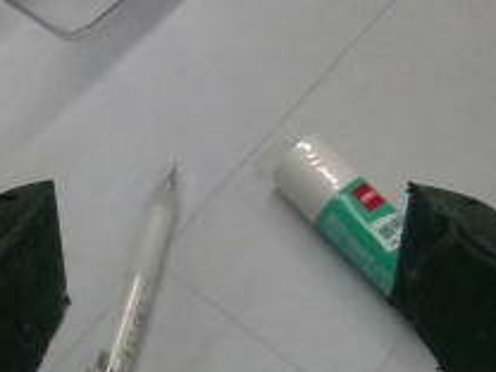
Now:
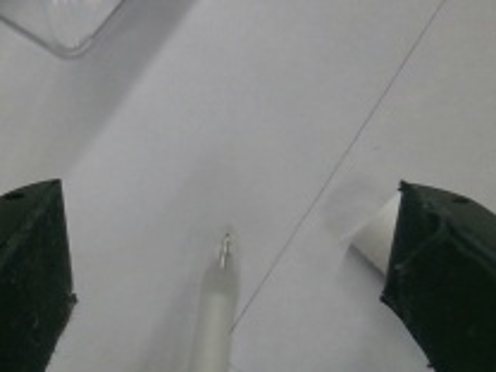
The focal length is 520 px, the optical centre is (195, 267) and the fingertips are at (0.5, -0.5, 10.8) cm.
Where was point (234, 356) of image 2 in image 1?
[170, 262]
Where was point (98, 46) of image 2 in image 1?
[94, 33]
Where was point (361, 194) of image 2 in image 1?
[287, 154]
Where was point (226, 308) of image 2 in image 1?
[167, 219]
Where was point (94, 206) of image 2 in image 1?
[70, 145]
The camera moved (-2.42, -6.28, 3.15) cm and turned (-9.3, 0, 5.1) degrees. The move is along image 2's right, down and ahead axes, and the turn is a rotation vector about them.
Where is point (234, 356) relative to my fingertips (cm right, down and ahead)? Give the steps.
In image 1: (170, 262)
Lens distortion: small
With the camera's turn undone = (170, 262) rotated by (9.3, 0, -5.1) degrees = (165, 179)
Parallax in y = 179 - 356 = -177 px
Pixels from centre = 179 - 267 = -88 px
Depth = (focal length * move down - pixels from centre * move ahead) / parallax = (520 * (-6.28) - (-88) * 3.15) / (-177) = (-3265.6 - (-277.2)) / (-177) = -2988.4 / (-177) = 16.9 cm
Right of the camera = (x - centre x) * depth / focal length = (234 - 195) * 16.9 / 520 = 1.3 cm
Down from the camera = (y - centre y) * depth / focal length = (356 - 267) * 16.9 / 520 = 2.9 cm
Offset = (right, down, depth) - fingertips = (1.3, 2.9, 16.9) - (0.5, -0.5, 10.8) = (0.8, 3.4, 6.1) cm
Would closing now pinch that exact spot? no
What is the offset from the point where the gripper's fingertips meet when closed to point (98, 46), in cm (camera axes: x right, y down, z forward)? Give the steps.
In image 1: (94, 33)
Lens distortion: small
With the camera's turn undone = (94, 33) rotated by (9.3, 0, -5.1) degrees = (58, -66)
Parallax in y = -66 - 46 = -112 px
Pixels from centre = -66 - 267 = -333 px
Depth = (focal length * move down - pixels from centre * move ahead) / parallax = (520 * (-6.28) - (-333) * 3.15) / (-112) = (-3265.6 - (-1048.95)) / (-112) = -2216.65 / (-112) = 19.8 cm
Right of the camera = (x - centre x) * depth / focal length = (98 - 195) * 19.8 / 520 = -3.7 cm
Down from the camera = (y - centre y) * depth / focal length = (46 - 267) * 19.8 / 520 = -8.4 cm
Offset = (right, down, depth) - fingertips = (-3.7, -8.4, 19.8) - (0.5, -0.5, 10.8) = (-4.2, -7.9, 9.0) cm
Would closing now pinch that exact spot? no
